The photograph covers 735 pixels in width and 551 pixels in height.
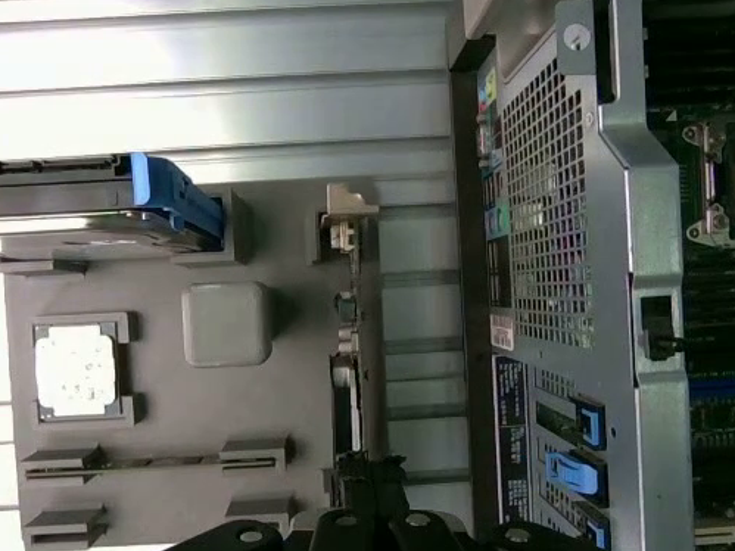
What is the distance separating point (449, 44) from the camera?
0.33m

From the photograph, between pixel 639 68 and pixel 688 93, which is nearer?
pixel 639 68

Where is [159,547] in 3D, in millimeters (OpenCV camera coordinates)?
(-123, 161, 328)

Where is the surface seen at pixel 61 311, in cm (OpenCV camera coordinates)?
(-17.9, 2.1, 32.7)

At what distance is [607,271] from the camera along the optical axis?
0.637 feet

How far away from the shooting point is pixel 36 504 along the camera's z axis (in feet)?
1.06

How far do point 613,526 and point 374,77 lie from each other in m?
0.27

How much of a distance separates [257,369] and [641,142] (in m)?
0.23

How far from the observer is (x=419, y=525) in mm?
106

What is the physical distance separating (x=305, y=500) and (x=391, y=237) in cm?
16.3

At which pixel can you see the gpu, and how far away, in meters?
[346,358], 0.267 meters

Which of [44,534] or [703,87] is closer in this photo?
[44,534]

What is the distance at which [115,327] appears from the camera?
1.043 ft

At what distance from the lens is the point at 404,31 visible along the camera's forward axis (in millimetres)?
349

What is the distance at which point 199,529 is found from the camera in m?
0.33

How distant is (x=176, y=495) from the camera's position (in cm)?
32.9

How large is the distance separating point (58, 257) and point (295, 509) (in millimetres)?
192
